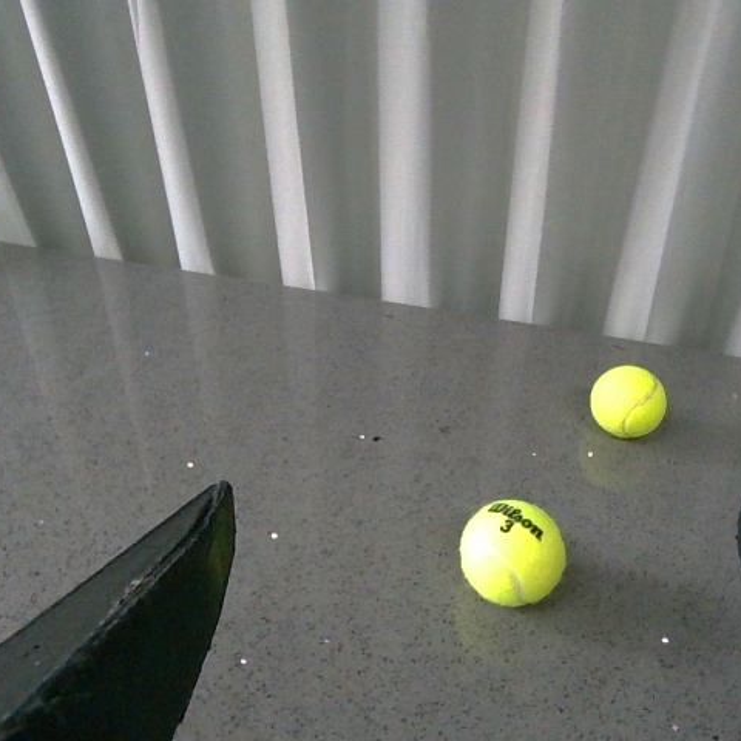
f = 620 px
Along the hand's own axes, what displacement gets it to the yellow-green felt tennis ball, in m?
right: 0.044 m, down: 0.210 m, forward: 0.195 m
